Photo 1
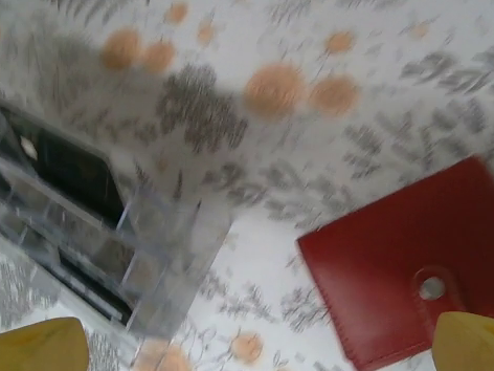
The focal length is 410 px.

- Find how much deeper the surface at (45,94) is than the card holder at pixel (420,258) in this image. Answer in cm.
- Roughly 16.0 centimetres farther from the camera.
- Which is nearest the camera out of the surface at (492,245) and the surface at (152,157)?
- Looks like the surface at (492,245).
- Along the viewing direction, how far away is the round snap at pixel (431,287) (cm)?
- About 19.4 centimetres from the camera.
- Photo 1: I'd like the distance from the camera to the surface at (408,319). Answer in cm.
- 19.8 centimetres from the camera.
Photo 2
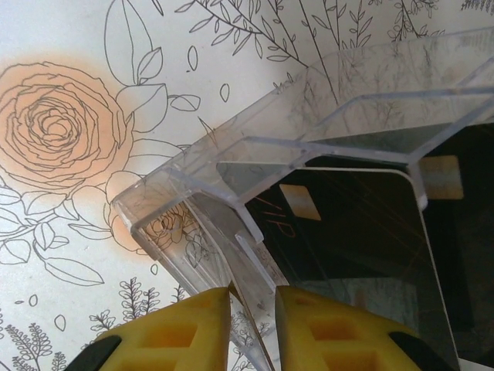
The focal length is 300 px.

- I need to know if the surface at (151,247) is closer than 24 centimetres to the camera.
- yes
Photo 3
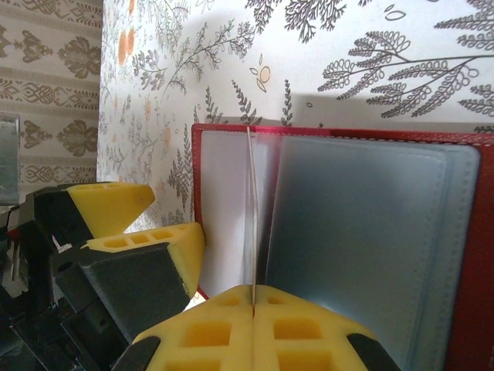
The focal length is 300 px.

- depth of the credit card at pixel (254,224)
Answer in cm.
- 13.4 centimetres from the camera.
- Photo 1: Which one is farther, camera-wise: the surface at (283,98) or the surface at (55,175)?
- The surface at (283,98), by depth.
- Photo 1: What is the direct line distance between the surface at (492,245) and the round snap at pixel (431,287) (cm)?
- It comes to 3.5 centimetres.
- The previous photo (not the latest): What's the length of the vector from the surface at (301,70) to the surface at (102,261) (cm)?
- roughly 10.3 centimetres
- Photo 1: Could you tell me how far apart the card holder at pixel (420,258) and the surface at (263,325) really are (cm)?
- Just about 9.6 centimetres.
